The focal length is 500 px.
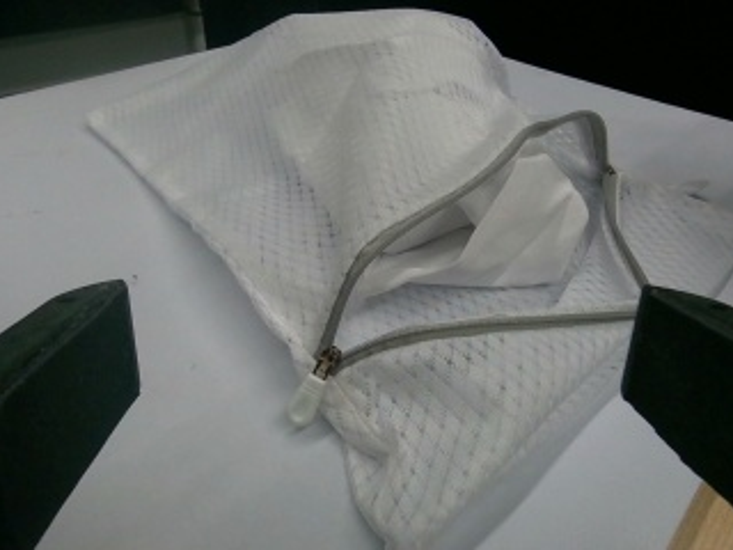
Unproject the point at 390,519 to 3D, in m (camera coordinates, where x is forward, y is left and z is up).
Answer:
(0.163, -0.008, -0.080)

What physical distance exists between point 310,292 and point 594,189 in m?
0.20

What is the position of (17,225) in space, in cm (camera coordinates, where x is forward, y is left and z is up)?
(25.8, 19.2, 2.7)

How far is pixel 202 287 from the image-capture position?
0.762 feet

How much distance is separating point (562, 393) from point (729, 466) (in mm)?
139

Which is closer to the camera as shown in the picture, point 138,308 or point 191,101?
point 138,308

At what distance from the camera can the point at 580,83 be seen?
476 mm

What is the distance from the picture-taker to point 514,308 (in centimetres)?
23.6

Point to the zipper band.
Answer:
[484, 328]

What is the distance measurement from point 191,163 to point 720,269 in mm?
304

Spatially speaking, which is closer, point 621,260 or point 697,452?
point 697,452

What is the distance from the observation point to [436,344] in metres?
0.22

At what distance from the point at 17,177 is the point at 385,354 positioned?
0.846ft

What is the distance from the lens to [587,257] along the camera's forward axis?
264 millimetres

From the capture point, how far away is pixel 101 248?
249 mm

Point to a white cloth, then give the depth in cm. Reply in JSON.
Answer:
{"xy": [514, 216], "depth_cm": 23.3}

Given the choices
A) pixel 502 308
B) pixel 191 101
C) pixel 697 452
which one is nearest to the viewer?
pixel 697 452

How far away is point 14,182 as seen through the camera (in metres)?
0.29

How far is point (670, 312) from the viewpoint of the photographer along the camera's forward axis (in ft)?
0.27
